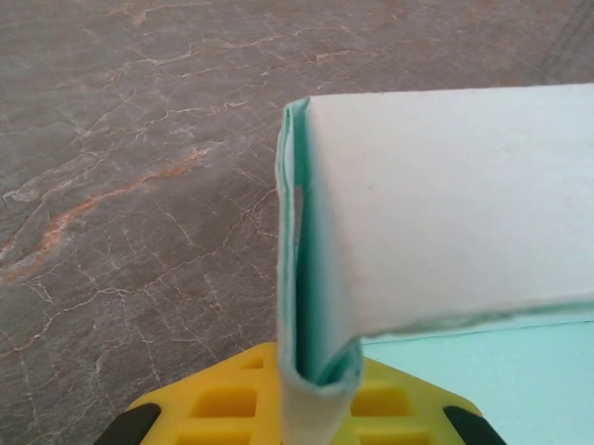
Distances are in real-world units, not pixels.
Q1. Estimate the distance that separates the spot at (240, 56) and the spot at (211, 23). Answer in a sentence.
A1. The real-world distance between the spot at (240, 56) and the spot at (211, 23) is approximately 53 mm.

Q2. Estimate the distance that separates the spot at (114, 10) and the spot at (221, 232). Answer in a sentence.
A2. The real-world distance between the spot at (114, 10) and the spot at (221, 232) is approximately 227 mm.

Q3. Estimate the distance that separates the spot at (65, 249) and the spot at (252, 341). Answer in a sentence.
A3. The real-world distance between the spot at (65, 249) and the spot at (252, 341) is approximately 86 mm.

Q4. Could you estimate how far the spot at (65, 249) is from the camera? Answer in a sentence.
A4. The spot at (65, 249) appears at a camera distance of 157 mm.

Q5. Which is at less depth: the spot at (252, 341) or the spot at (114, 10)? Answer in a sentence.
A5. Of the spot at (252, 341) and the spot at (114, 10), the one in front from the camera's view is the spot at (252, 341).

Q6. I need to know which is nearer the camera, the spot at (211, 23) or the spot at (221, 232). Answer in a sentence.
A6. Between the spot at (211, 23) and the spot at (221, 232), the lens is nearest to the spot at (221, 232).

Q7. distance camera the spot at (240, 56)
Answer in a sentence.
A7. The range from the camera to the spot at (240, 56) is 274 mm.

Q8. Where along the depth axis is the spot at (245, 403), counting from the camera? Answer in a sentence.
A8. From where the picture was taken, the spot at (245, 403) is about 70 mm away.

